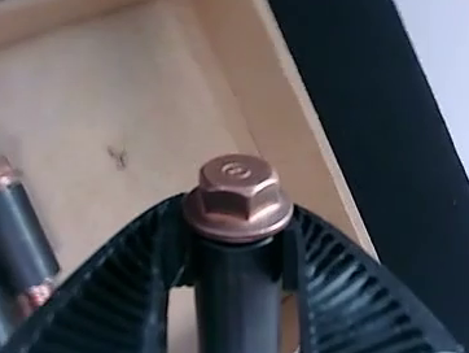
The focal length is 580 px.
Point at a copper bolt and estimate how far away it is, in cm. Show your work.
Location: (239, 205)
Edges: (185, 199), (288, 199)
Size in pixels = 288 − 185 = 103 px
Physical size ≈ 2.1 cm
Distance from the camera = focal length × physical size ÷ size in pixels = 580 × 2.1 ÷ 103 = 11.8 cm
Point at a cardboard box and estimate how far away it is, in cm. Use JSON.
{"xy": [156, 60], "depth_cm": 25.0}
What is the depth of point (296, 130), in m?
0.26
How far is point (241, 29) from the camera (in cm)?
25.7
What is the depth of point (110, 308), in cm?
9.1
